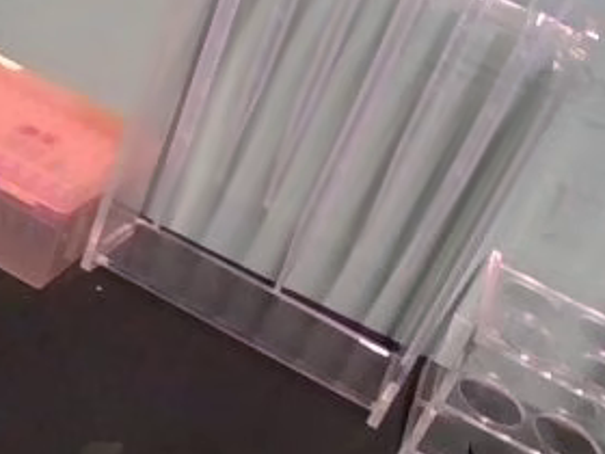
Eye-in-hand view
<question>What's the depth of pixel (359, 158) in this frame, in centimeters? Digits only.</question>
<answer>41</answer>
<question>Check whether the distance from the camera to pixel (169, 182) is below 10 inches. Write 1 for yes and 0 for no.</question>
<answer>0</answer>
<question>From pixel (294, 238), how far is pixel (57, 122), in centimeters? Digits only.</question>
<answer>13</answer>
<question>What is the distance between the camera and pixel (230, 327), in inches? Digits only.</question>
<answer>16</answer>
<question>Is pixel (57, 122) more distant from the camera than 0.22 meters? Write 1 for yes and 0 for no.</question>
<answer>1</answer>
